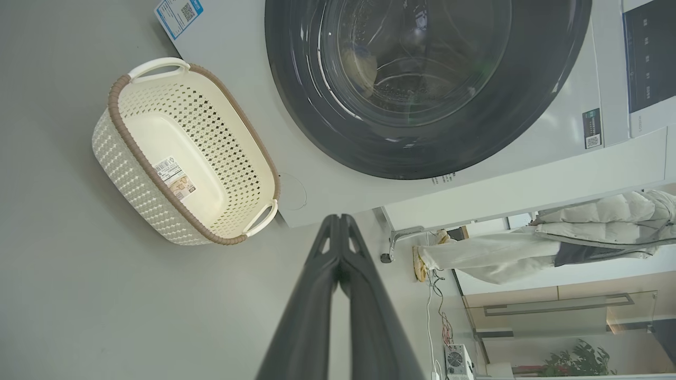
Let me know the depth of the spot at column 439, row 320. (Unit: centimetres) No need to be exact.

224 centimetres

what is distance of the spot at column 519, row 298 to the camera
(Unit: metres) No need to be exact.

3.84 metres

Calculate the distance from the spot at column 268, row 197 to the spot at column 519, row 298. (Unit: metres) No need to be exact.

4.71 metres

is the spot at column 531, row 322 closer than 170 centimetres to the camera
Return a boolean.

False

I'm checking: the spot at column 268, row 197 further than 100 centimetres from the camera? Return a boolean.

False

